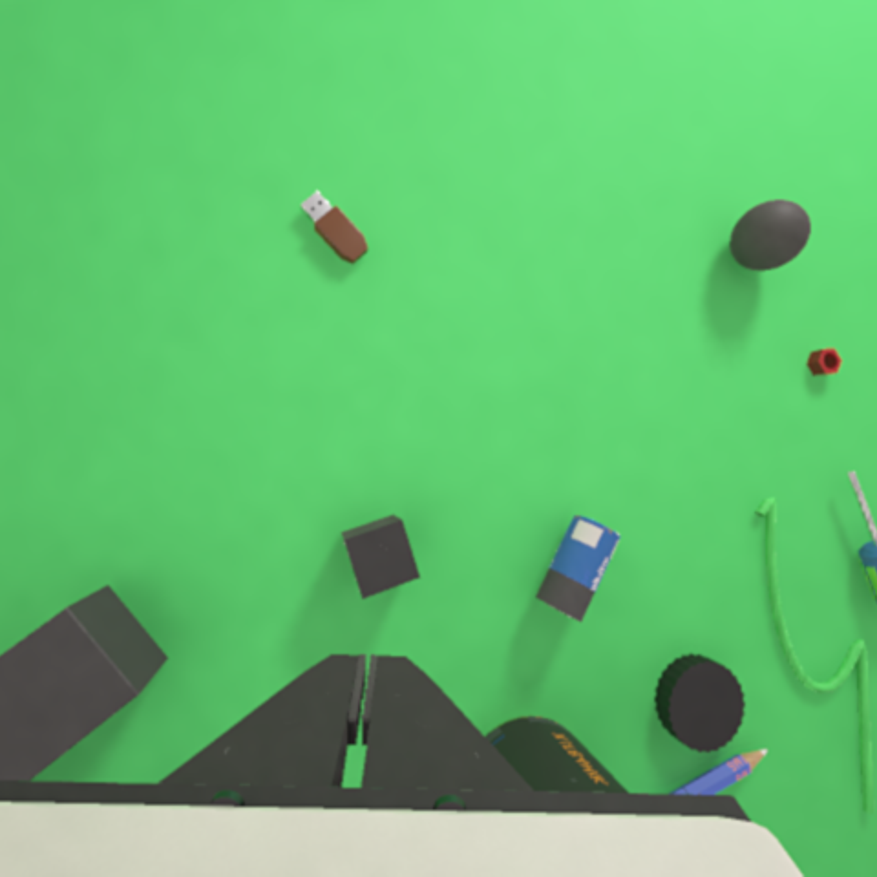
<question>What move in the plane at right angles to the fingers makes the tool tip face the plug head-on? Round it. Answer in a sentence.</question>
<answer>In its own frame, the gripper should go toward the plug by 0.03 metres to the left and 0.14 metres up.</answer>
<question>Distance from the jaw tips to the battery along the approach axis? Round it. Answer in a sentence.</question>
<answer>Along the tool axis, the battery sits beyond the tool tip by 0.12 metres.</answer>
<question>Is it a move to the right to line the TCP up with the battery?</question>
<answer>yes</answer>
